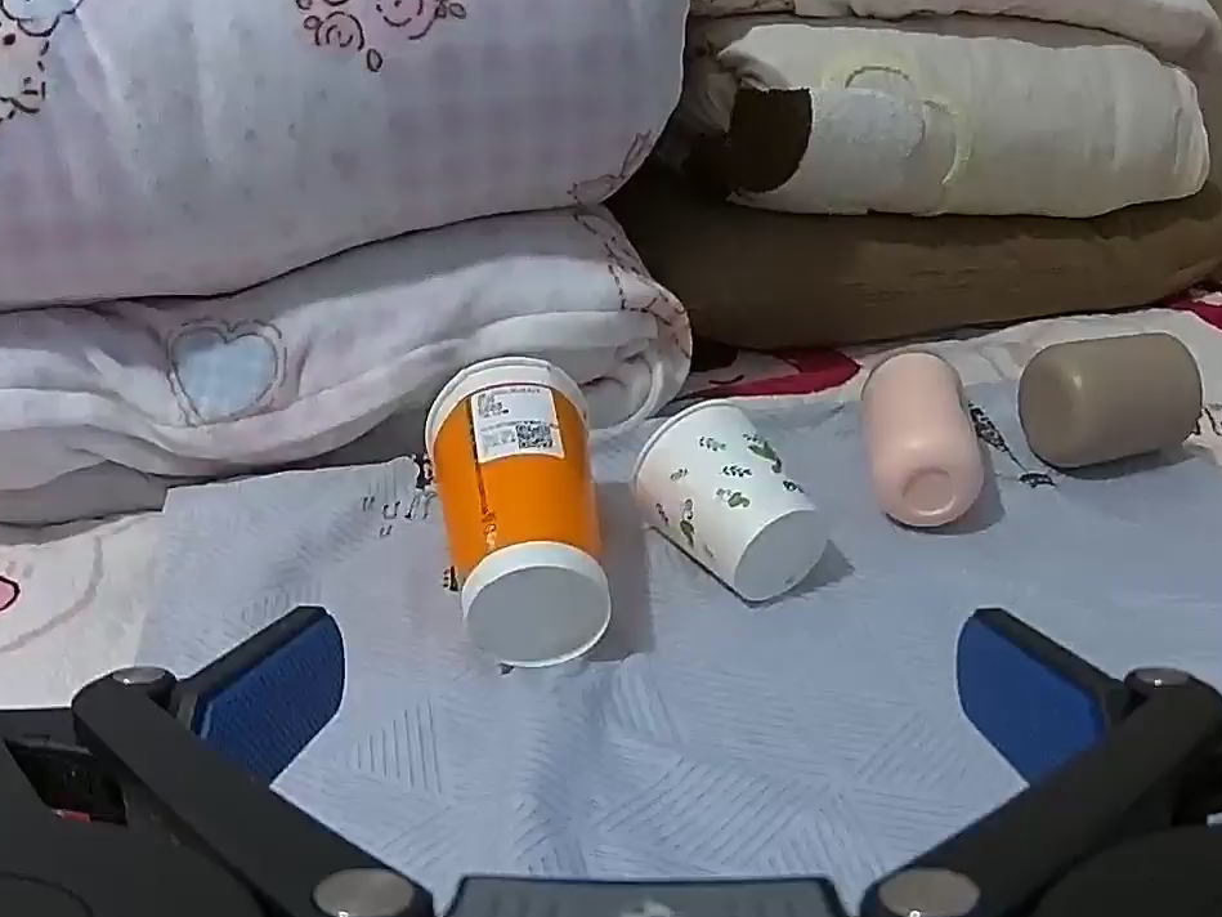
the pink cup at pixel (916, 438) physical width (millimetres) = 59
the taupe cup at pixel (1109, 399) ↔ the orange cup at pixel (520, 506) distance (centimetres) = 35
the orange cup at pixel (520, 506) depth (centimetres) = 39
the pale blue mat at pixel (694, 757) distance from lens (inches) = 14
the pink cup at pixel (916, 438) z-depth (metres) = 0.48
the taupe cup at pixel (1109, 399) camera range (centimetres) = 52
